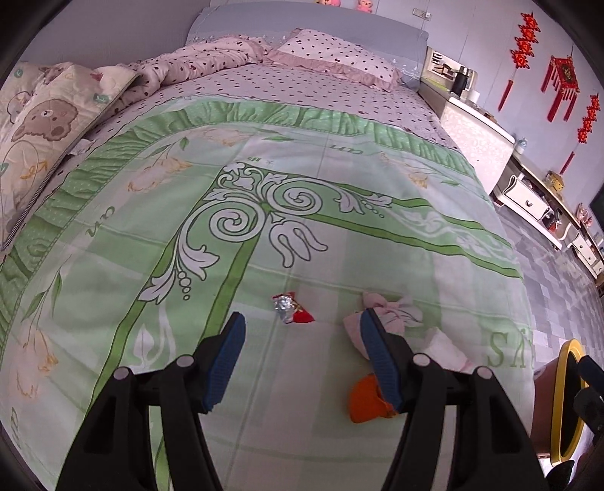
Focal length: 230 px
Question: Tell me which of the surface at (307, 139) and the surface at (136, 344) is more distant from the lens.
Answer: the surface at (307, 139)

Question: How far away from the viewer does the surface at (244, 357) sit, in centimeters?
Answer: about 18.1 cm

Question: 10 cm — is the surface at (474, 343) closer than that to the camera? Reply YES or NO.
Answer: NO

Question: I need to know which of the surface at (236, 365) and the surface at (333, 323) is farther from the camera.
Answer: the surface at (333, 323)

Question: How far away from the viewer does the surface at (476, 351) sit, in centimeters?
Answer: about 19.6 cm

